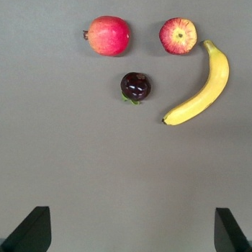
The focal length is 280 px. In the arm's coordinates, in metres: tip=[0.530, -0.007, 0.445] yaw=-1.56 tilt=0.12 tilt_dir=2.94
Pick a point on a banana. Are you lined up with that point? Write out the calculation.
Banana: pixel (204, 88)
Going straight down, the gripper lands at: (150, 103)
Gap right in the picture ~ 0.112 m
Gap up in the picture ~ 0.035 m
Picture right, in the arm's axes = (cos(yaw), sin(yaw)) = (cos(-1.56), sin(-1.56)) = (0.011, -1.000)
Picture up, in the arm's axes = (-sin(yaw), cos(yaw)) = (1.000, 0.011)
Move = gap right * picture right + gap up * picture up = 0.112 * (0.011, -1.000) + 0.035 * (1.000, 0.011) = (0.036, -0.112) m
Target = tip + move = (0.530, -0.007) + (0.036, -0.112) = (0.566, -0.119) m
Distance to move = sqrt(0.036**2 + (-0.112)**2) = 0.118 m
Lined up (within 0.02 m)? 0.118 >= 0.02, so no
